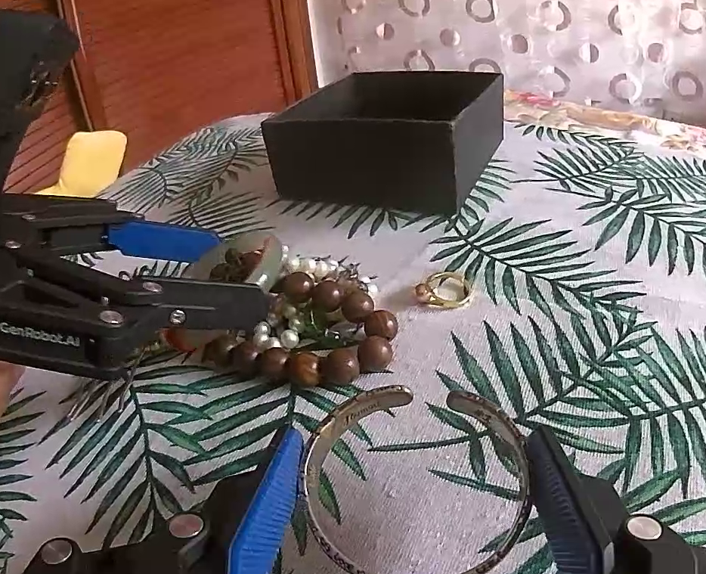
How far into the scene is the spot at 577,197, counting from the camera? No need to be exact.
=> Depth: 261 millimeters.
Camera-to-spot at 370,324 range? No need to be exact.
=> Depth: 186 millimeters.
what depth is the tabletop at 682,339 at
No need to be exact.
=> I'd say 160 millimeters.
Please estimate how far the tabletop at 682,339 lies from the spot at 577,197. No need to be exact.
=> About 128 millimeters.
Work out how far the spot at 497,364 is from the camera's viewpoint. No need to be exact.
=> About 172 millimeters.
